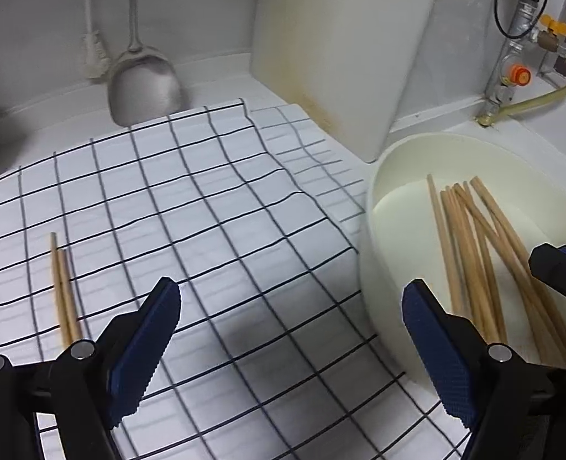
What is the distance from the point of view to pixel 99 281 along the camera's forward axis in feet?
0.834

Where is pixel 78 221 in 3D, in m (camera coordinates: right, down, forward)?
(-0.199, -0.003, 0.287)

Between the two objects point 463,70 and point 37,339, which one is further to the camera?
point 463,70

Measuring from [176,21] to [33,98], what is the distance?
0.232 m

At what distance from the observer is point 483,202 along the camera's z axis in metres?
0.339

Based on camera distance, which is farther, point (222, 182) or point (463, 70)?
point (463, 70)

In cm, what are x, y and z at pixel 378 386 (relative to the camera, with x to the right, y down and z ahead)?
(7.0, 11.9, 22.9)

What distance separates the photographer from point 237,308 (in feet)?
0.855

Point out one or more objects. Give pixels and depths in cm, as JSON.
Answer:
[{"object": "black-gridded white cloth", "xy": [193, 210], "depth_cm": 31.5}]

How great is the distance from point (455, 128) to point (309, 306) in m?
0.418

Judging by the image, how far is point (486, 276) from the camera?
0.273m

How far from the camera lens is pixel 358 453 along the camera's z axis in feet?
0.635

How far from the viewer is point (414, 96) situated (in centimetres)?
38.7

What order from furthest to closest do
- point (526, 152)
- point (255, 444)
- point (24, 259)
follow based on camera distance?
point (526, 152) > point (24, 259) > point (255, 444)

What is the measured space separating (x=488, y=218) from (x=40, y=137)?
0.570m

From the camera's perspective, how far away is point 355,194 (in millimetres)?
358

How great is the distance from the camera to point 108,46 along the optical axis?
0.359 metres

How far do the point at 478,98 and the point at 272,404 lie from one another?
0.580 meters
